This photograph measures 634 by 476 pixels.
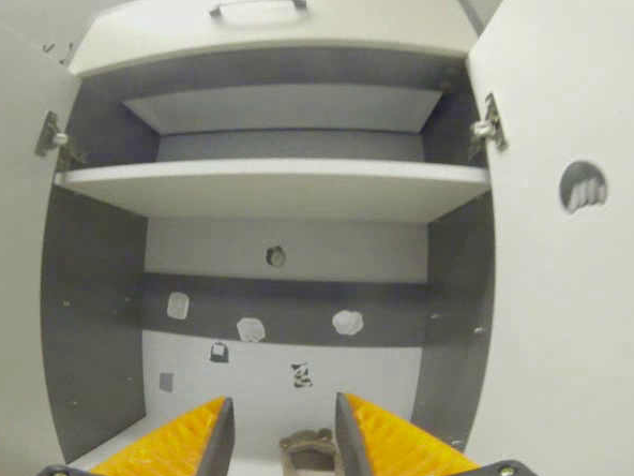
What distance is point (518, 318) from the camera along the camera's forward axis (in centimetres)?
23.2

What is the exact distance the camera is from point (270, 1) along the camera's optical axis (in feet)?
1.037

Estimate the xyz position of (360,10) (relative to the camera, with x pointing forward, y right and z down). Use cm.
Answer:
(31.3, 5.8, -29.7)

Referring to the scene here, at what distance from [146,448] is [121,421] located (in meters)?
0.502

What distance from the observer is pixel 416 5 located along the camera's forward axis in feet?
1.042

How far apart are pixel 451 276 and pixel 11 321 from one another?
518 millimetres

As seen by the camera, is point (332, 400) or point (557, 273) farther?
point (332, 400)

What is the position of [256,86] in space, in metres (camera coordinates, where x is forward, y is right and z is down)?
(0.396, -0.072, -0.222)

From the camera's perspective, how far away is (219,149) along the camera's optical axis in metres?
0.566

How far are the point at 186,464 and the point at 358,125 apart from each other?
0.550m

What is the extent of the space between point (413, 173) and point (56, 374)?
1.527ft

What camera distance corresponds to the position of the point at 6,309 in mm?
222

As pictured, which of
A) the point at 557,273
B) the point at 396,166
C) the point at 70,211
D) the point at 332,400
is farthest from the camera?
the point at 332,400

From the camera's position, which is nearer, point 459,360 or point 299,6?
point 299,6

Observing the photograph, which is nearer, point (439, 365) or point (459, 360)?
point (459, 360)

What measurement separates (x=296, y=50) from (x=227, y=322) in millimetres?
465

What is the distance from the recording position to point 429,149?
0.516 metres

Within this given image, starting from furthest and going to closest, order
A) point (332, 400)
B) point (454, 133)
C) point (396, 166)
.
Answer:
point (332, 400) > point (454, 133) > point (396, 166)

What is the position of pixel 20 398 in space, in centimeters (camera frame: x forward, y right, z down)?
(21.4, -29.7, 18.3)

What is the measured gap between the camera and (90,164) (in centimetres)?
36.8

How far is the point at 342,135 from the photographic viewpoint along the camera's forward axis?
0.568 meters

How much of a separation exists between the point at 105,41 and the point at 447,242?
1.819 ft

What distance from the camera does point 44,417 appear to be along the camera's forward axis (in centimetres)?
23.9
